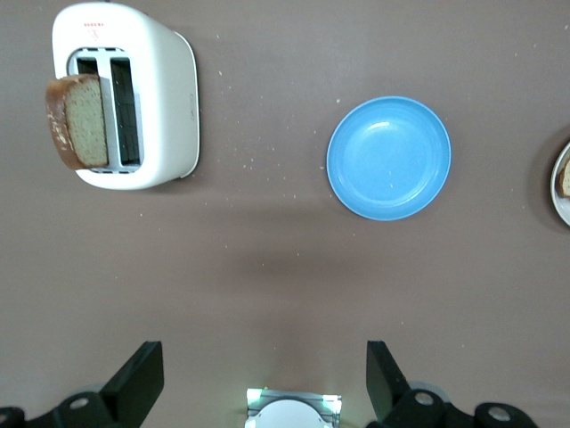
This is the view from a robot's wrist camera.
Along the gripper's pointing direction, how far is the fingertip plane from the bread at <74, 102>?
9 inches
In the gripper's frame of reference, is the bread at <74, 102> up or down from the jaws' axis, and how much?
up by 7 inches
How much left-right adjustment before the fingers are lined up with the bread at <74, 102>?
left by 9 inches
